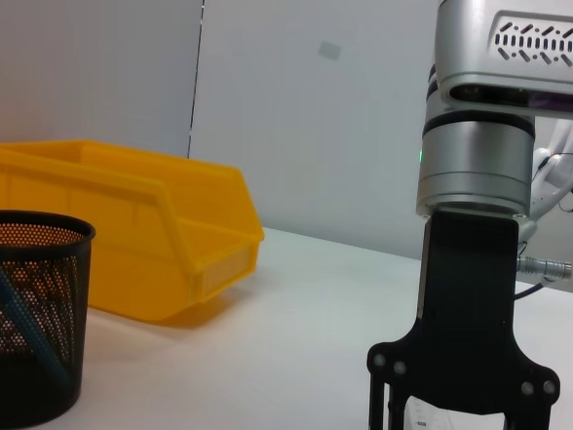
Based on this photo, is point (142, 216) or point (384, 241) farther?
point (384, 241)

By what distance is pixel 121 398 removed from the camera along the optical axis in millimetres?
372

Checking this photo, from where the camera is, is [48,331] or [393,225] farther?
[393,225]

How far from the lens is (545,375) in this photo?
26.5cm

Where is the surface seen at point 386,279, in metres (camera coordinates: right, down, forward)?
(0.116, 0.075, 0.692)

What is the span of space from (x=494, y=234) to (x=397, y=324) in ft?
0.985

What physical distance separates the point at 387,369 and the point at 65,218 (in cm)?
22.2

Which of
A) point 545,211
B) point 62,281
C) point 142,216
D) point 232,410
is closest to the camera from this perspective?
point 62,281

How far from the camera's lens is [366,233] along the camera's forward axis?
849 millimetres

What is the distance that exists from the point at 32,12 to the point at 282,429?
437 millimetres

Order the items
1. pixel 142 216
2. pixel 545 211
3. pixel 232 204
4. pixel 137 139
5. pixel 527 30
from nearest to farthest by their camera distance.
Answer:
pixel 527 30 < pixel 142 216 < pixel 232 204 < pixel 137 139 < pixel 545 211

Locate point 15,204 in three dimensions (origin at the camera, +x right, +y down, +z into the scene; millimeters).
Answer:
(-227, -9, 497)

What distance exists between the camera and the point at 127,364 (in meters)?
0.416

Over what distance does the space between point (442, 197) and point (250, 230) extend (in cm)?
31.6

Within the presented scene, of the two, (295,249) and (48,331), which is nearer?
(48,331)

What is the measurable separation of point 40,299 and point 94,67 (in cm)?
40.5

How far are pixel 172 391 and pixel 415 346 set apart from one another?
184 mm

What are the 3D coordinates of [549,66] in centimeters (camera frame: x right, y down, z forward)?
(10.2, -5.7, 23.3)

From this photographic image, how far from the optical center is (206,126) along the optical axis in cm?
88.4

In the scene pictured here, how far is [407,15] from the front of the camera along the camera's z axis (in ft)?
2.569

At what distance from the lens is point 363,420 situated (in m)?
0.385

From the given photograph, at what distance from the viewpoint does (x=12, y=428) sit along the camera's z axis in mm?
324

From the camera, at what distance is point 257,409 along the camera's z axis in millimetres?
382
